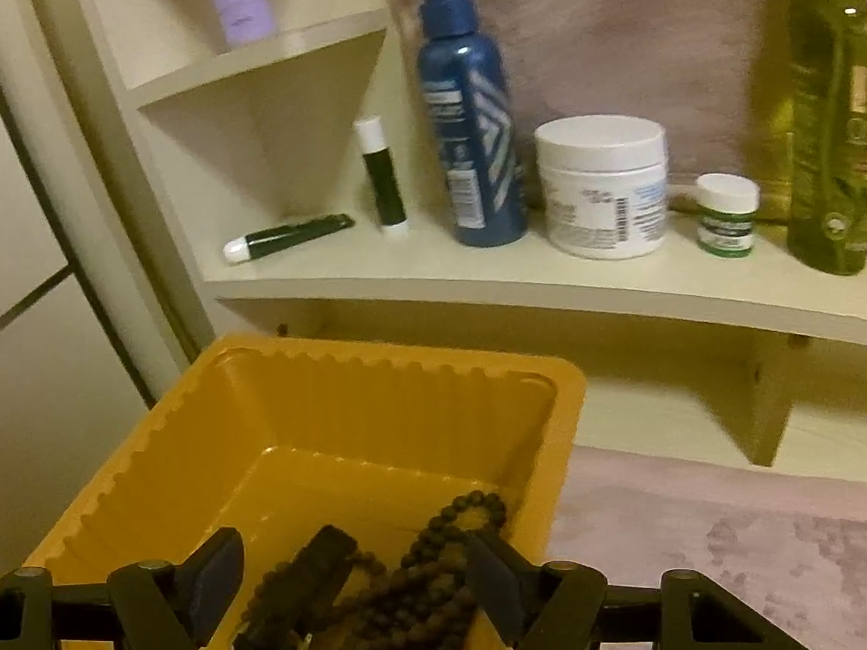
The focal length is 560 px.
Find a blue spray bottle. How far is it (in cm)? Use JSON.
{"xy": [469, 106], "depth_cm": 22.7}
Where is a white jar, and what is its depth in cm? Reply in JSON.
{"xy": [601, 187], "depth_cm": 21.4}
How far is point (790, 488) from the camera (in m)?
0.217
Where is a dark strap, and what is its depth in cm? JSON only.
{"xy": [297, 606], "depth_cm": 21.3}
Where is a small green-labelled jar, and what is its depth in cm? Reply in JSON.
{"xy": [726, 213], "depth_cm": 20.5}
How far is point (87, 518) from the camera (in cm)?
24.5
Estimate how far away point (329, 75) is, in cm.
30.6
